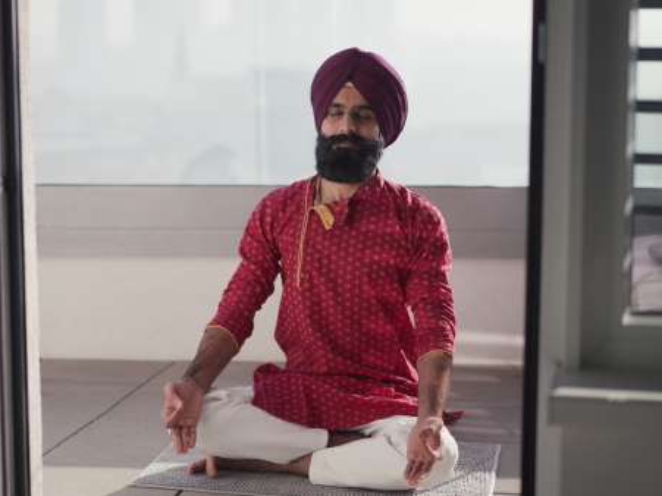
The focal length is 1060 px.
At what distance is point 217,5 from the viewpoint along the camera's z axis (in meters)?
4.39

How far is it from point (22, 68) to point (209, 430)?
105 centimetres

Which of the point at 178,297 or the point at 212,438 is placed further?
the point at 178,297

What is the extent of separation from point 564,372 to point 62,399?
2.53 m

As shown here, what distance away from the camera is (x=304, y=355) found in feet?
9.39

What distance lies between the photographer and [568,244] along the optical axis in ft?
5.26

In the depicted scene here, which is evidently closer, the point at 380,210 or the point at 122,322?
the point at 380,210

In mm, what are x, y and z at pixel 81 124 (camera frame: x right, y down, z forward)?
(-1071, -532, 4554)

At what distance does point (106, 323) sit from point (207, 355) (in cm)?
192

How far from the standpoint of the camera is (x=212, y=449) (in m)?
2.85

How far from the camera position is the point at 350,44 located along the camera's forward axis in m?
4.36

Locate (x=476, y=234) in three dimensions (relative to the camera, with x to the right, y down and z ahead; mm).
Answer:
(585, -56, 4270)

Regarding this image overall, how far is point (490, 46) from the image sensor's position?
14.2 ft

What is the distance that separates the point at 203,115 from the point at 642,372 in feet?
10.2

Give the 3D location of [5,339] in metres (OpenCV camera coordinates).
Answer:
(-0.63, 0.18, 2.05)

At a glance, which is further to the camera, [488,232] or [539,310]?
[488,232]

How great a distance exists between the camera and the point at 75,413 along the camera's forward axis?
11.7ft

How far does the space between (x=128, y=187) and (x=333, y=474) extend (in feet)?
6.75

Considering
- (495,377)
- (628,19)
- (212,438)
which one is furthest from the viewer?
(495,377)

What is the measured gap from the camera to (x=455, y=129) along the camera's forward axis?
14.3 ft

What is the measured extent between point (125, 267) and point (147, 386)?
661mm

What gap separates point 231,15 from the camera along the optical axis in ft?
14.4

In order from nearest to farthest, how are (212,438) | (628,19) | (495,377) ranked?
(628,19) → (212,438) → (495,377)
